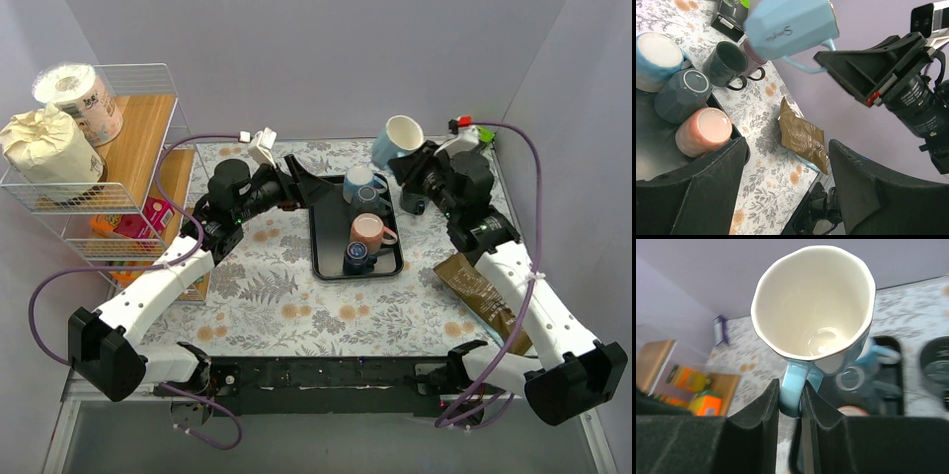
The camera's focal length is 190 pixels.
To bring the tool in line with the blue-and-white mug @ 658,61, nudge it left.
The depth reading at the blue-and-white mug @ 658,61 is 33.8 centimeters.
